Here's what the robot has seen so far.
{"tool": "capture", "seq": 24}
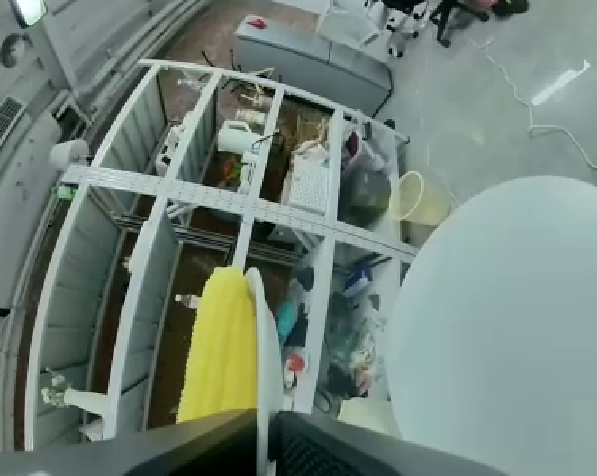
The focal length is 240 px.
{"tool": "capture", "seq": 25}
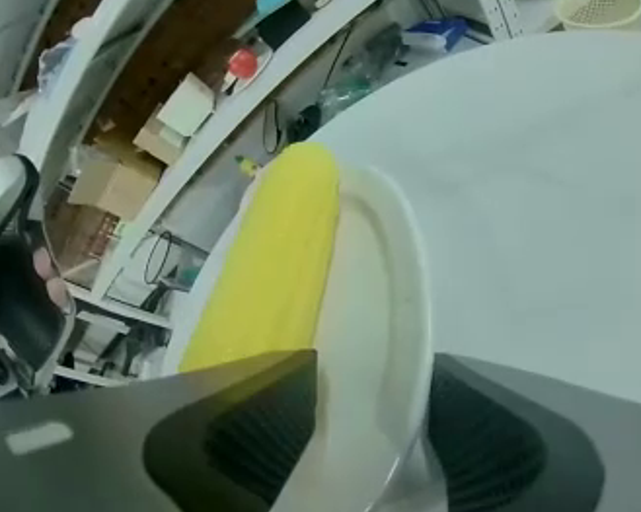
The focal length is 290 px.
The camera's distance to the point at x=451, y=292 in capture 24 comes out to 0.4 m.
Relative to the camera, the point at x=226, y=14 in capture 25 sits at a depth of 1.0 m.
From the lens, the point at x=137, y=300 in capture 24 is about 0.8 m away.
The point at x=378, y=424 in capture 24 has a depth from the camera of 0.7 m.
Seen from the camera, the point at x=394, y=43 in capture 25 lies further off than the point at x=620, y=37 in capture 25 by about 0.9 m.
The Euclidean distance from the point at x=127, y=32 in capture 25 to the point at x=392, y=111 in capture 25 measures 1.2 m.
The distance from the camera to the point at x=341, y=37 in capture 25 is 1.1 m.
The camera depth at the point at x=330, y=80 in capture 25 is 1.1 m.
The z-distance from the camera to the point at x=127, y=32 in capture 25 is 0.8 m.
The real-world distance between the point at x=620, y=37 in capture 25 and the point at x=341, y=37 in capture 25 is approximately 1.4 m.
